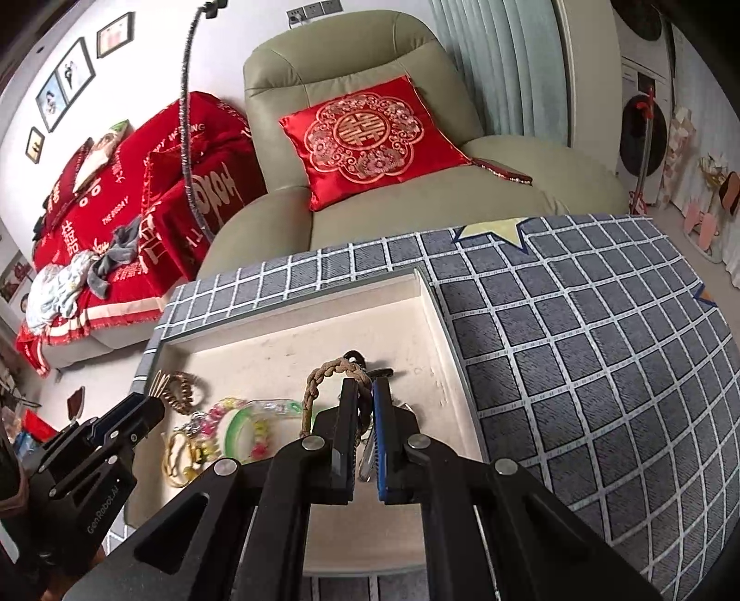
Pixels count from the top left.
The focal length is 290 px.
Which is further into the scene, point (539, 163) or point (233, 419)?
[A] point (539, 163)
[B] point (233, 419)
A

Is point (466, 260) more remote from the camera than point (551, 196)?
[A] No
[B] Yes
A

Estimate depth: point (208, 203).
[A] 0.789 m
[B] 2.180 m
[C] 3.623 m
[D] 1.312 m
A

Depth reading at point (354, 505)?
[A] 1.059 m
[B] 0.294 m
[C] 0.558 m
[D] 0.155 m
D

